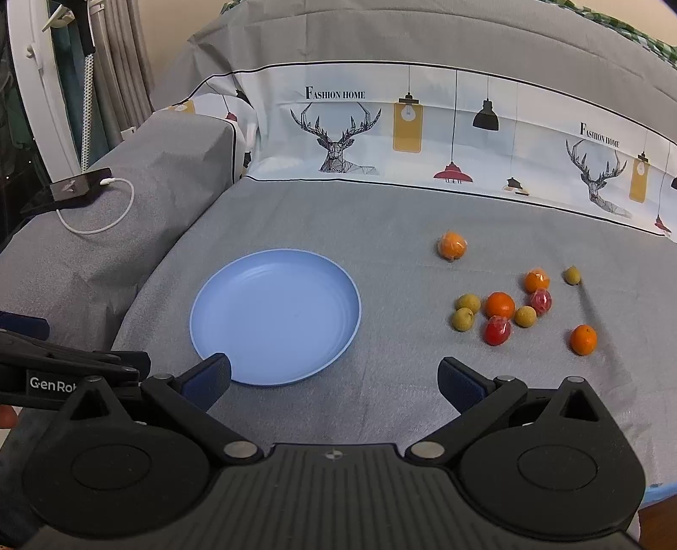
3D dist the blue plate at (276, 316) to the lone orange at (584, 339) = 0.380 m.
estimated 3D distance, point (482, 300) to the grey-covered table at (381, 219) = 0.210 m.
est. distance point (510, 243) to point (519, 177) = 0.235 m.
which nearer the lone orange at (584, 339) or the grey-covered table at (381, 219) = The lone orange.
greater camera distance (point (485, 302), point (448, 229)) = Point (448, 229).
distance camera to the blue plate at (276, 316) = 0.366 m.
